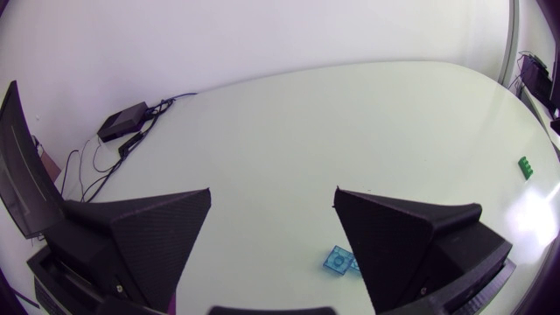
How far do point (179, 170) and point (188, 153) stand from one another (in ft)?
0.163

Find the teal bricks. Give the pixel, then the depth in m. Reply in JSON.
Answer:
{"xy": [339, 261], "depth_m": 0.209}

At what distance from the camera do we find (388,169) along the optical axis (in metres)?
0.310

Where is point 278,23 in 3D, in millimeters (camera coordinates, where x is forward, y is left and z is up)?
(541, -25, 371)

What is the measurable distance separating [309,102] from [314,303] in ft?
1.432

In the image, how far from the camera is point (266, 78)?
64.9 cm

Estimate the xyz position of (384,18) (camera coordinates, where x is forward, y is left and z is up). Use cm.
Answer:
(51.3, -40.0, 43.3)

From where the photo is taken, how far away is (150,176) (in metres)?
0.415

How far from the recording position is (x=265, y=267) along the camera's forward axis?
240 millimetres

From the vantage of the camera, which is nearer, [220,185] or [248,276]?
[248,276]

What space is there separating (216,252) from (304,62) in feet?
2.014

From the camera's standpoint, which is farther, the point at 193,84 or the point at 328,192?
the point at 193,84

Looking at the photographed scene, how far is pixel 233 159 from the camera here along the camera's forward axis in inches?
15.90

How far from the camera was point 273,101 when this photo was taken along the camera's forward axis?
1.742 feet

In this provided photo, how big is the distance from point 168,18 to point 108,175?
52.1 centimetres

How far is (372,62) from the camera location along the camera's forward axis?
62.0 centimetres

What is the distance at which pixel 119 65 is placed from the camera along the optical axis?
56.1cm

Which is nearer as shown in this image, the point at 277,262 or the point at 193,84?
the point at 277,262
